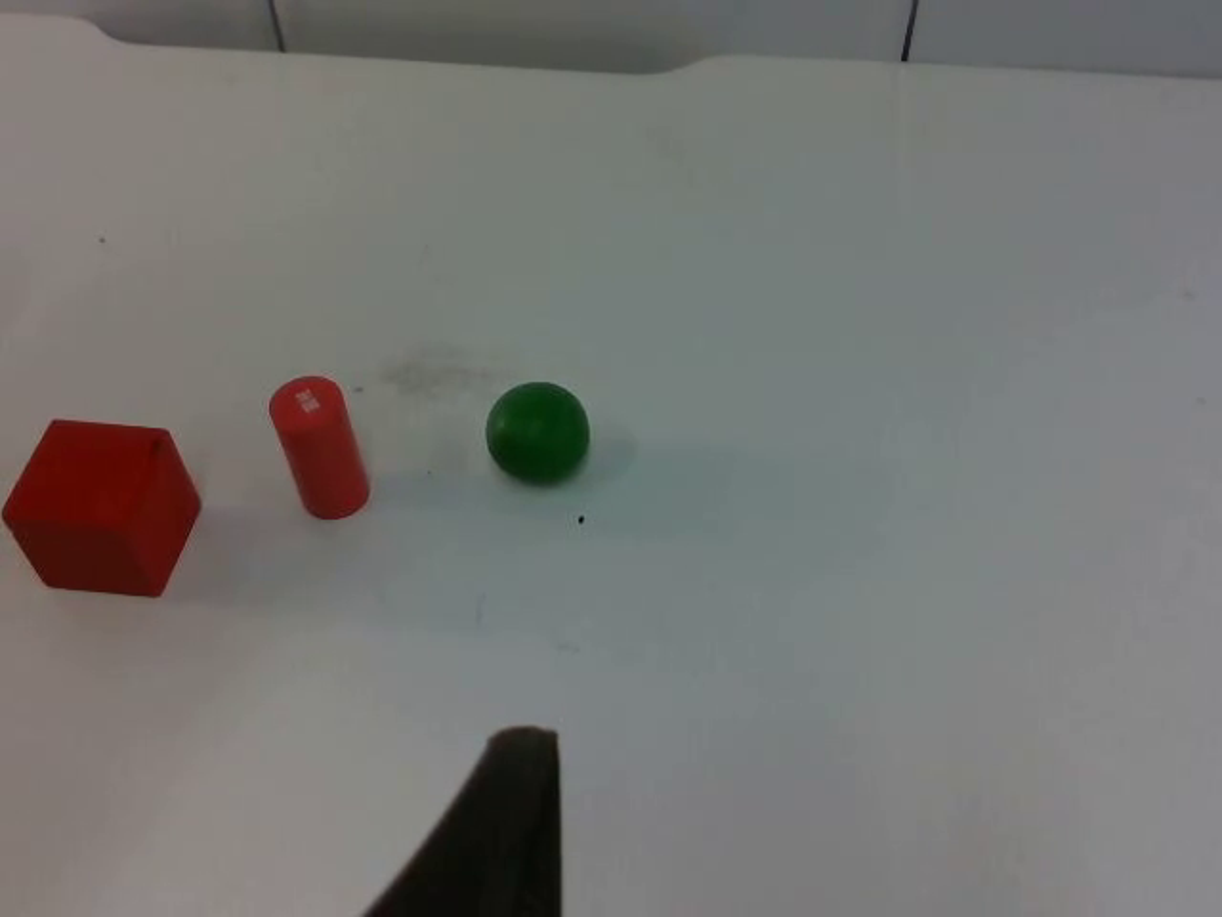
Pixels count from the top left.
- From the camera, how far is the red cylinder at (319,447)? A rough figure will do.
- 47 centimeters.
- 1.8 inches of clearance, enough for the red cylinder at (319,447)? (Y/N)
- Y.
